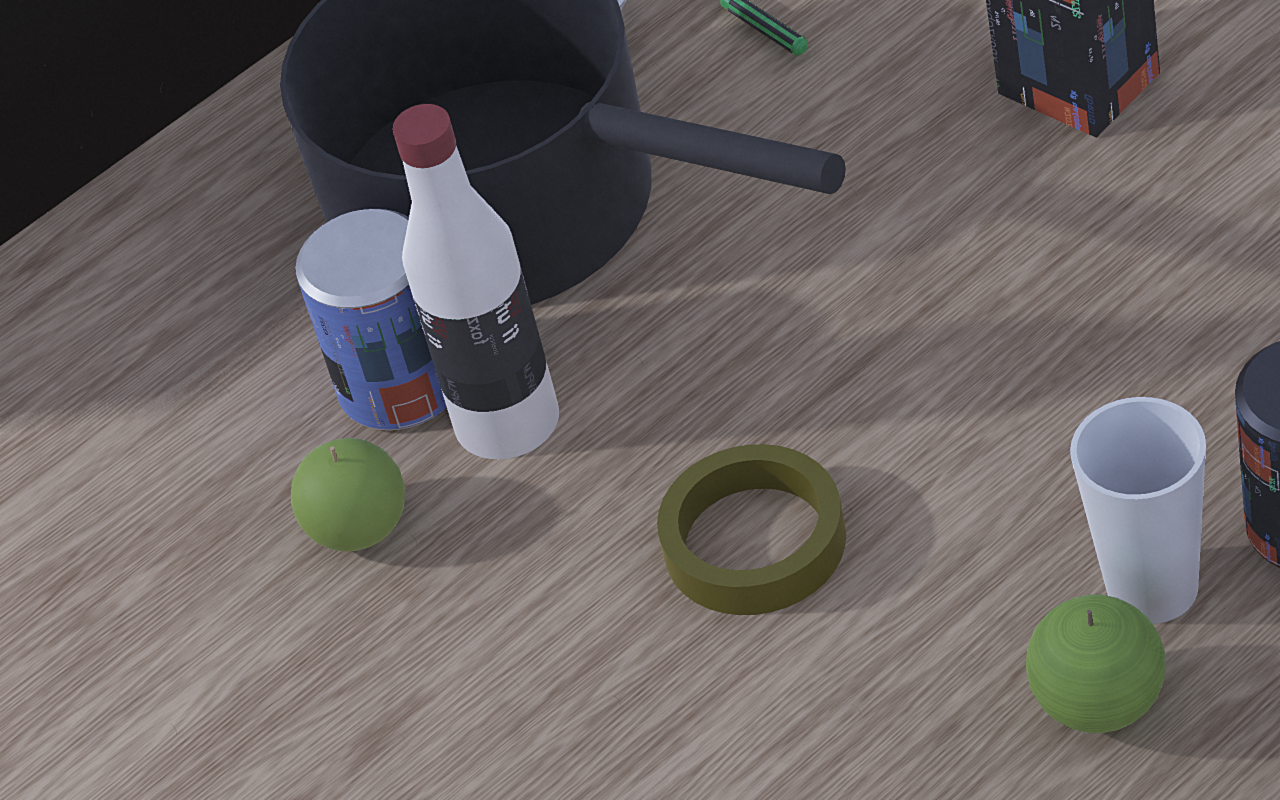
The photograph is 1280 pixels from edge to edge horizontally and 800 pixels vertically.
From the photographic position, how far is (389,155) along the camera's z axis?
7.467 ft

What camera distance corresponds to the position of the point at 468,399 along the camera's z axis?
2.07m

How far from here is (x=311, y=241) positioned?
208.4 centimetres

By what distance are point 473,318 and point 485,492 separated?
0.385 feet

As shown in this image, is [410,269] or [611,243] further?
[611,243]

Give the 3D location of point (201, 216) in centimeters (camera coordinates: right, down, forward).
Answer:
(-26.3, -11.0, 227.4)

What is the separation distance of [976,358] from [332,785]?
43.0cm

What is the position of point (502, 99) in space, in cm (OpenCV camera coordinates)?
(-8.3, -18.2, 229.2)

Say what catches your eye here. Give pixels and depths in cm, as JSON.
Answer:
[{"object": "can", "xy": [369, 320], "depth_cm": 205.9}, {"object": "cup", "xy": [1144, 501], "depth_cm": 186.5}]

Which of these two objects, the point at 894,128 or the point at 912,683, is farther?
the point at 894,128

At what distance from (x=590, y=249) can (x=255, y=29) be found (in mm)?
377

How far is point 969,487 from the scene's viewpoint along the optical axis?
2.03 m

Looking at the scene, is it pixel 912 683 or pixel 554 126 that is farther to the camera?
pixel 554 126

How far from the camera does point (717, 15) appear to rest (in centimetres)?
231.6

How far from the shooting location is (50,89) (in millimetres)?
2344

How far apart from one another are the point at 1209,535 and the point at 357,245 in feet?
1.60

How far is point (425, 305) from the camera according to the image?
202.2 centimetres

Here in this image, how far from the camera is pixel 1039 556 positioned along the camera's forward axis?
1.99 meters
